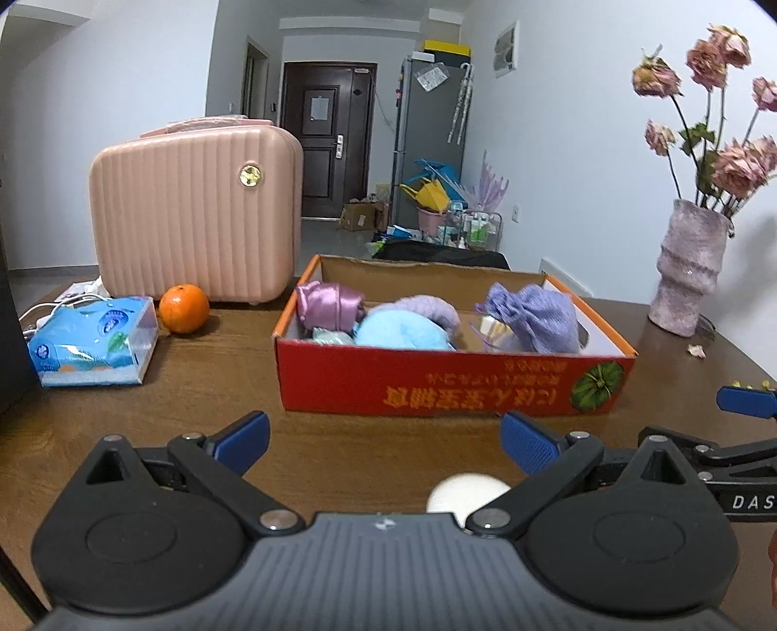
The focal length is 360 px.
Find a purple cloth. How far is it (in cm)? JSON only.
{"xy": [325, 305], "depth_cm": 31.8}
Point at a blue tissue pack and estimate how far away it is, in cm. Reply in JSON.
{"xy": [103, 342], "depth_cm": 26.7}
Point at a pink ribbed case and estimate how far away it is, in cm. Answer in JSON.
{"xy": [176, 215], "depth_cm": 38.5}
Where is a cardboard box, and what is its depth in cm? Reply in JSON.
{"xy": [341, 380], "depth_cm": 28.0}
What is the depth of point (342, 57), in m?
3.582
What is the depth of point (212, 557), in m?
0.045
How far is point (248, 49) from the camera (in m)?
2.559
